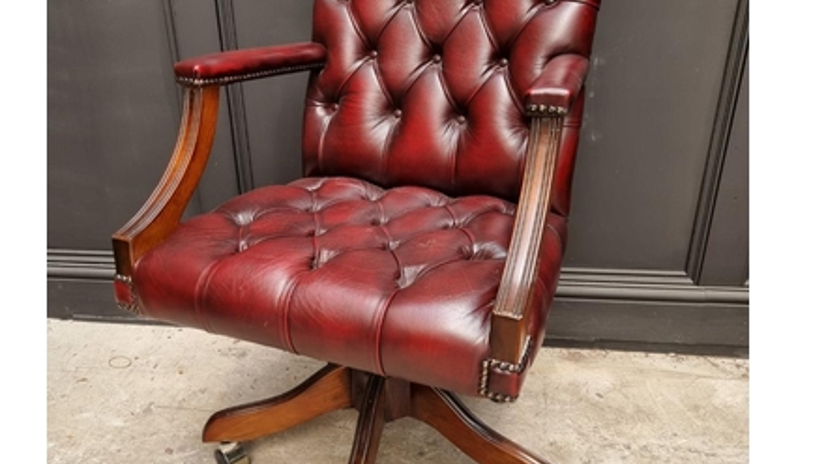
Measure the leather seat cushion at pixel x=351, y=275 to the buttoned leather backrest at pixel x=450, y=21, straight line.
0.498 m.

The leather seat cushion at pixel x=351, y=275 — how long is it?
0.512 m.

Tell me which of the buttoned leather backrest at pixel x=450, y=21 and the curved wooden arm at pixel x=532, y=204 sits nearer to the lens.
The curved wooden arm.

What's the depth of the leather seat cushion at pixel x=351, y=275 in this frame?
0.950 m.

